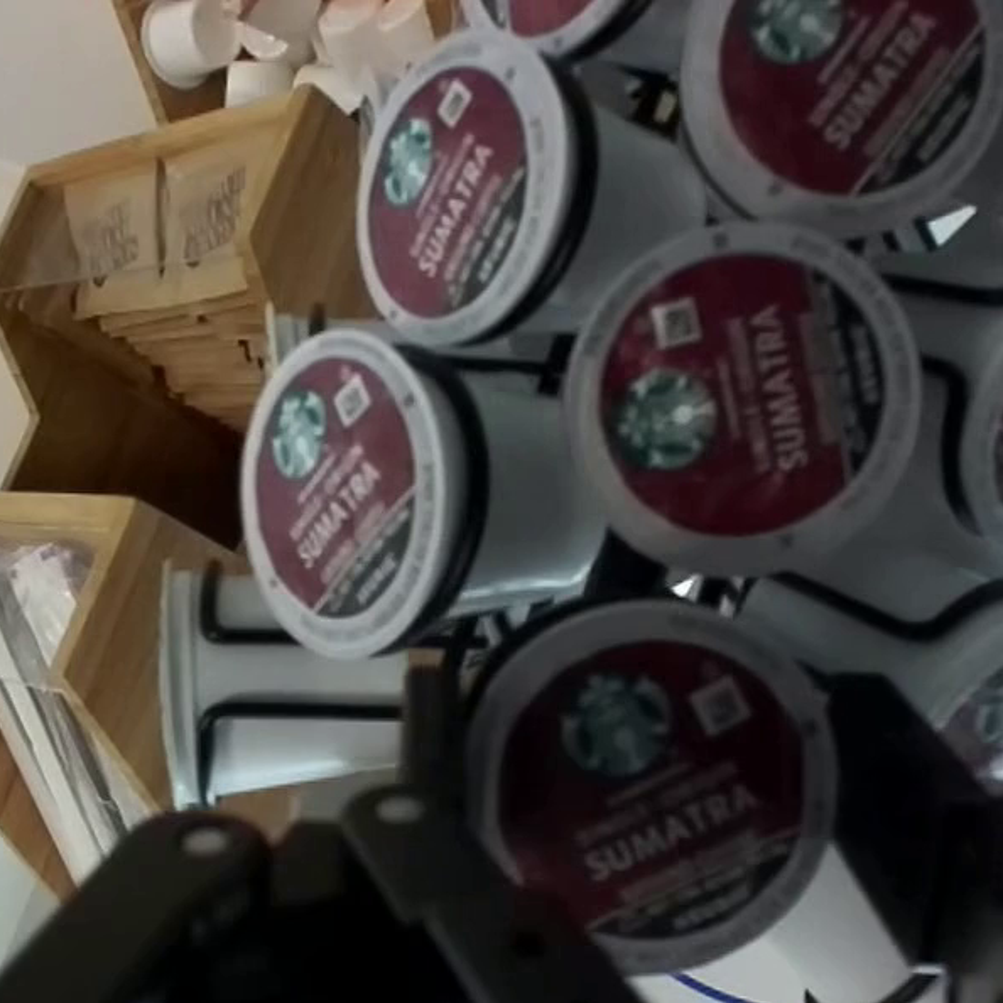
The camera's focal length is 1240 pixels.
**Question:** How wide does the hand have to open to take the Sumatra coffee pod at (742, 374)? Answer in a sentence.
**Answer:** The physical width of the Sumatra coffee pod at (742, 374) comes out to 1.9 inches.

**Question:** Could you estimate how far the Sumatra coffee pod at (742, 374) is from the camera? Answer in a sentence.
**Answer:** The photo places the Sumatra coffee pod at (742, 374) at a depth of 6.8 inches.

